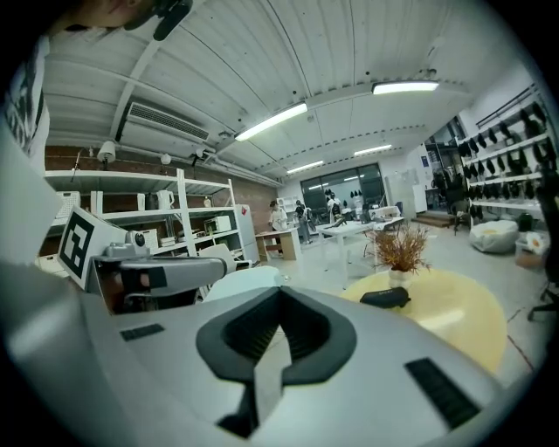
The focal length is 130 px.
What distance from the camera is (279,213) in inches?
130.01

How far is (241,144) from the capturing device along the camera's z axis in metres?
2.648

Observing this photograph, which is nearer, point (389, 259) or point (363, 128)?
point (389, 259)

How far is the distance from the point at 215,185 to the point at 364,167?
4.949m

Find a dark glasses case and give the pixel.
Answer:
(384, 297)

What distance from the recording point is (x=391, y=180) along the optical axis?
12.095ft

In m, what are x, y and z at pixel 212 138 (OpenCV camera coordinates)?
(-1.306, -1.616, 2.166)

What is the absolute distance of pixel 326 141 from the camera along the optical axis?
3147 millimetres

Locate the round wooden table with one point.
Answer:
(455, 318)

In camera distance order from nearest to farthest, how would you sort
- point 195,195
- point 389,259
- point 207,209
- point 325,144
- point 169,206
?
point 389,259
point 169,206
point 207,209
point 195,195
point 325,144

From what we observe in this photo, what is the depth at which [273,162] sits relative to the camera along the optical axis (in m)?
3.958

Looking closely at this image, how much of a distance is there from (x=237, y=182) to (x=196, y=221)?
1.763 metres

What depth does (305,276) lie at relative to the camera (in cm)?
214.7

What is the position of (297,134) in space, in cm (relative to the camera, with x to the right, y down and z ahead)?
(41.2, -197.8, 266.2)

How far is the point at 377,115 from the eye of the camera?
1992mm

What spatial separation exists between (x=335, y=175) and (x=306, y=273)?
154.07 inches

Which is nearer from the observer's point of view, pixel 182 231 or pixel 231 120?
pixel 182 231

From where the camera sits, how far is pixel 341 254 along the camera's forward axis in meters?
1.495

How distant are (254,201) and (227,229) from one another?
206.2 cm
